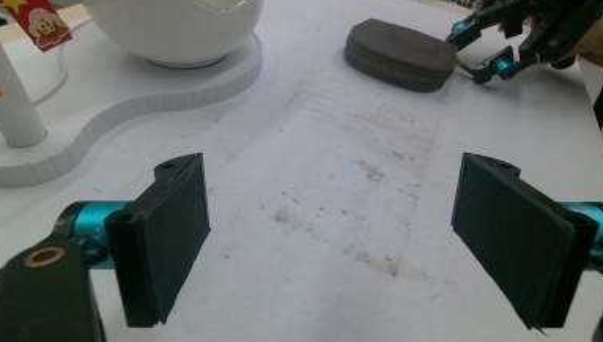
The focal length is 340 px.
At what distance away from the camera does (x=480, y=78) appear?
35.4 centimetres

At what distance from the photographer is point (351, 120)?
0.29 meters

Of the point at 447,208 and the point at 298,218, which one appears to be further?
the point at 447,208

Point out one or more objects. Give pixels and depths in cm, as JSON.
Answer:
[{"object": "brown pouch", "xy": [400, 54], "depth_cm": 32.5}]

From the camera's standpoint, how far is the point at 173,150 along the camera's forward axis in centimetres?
22.9

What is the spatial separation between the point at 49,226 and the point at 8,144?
0.06 meters

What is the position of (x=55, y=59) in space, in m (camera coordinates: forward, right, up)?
(0.269, -0.197, 0.090)

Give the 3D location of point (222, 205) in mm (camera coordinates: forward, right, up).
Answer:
(199, -46, -20)

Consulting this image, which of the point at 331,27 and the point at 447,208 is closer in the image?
the point at 447,208

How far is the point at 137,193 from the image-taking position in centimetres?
19.7

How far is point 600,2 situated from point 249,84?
12.57 inches

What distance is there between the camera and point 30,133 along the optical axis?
0.631 feet

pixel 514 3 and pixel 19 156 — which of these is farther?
pixel 514 3

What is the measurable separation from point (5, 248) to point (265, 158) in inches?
5.75

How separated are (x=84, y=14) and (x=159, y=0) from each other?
0.22 m

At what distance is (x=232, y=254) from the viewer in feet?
0.58

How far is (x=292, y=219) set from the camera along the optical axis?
19.9cm

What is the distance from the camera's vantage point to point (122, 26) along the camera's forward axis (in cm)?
23.0
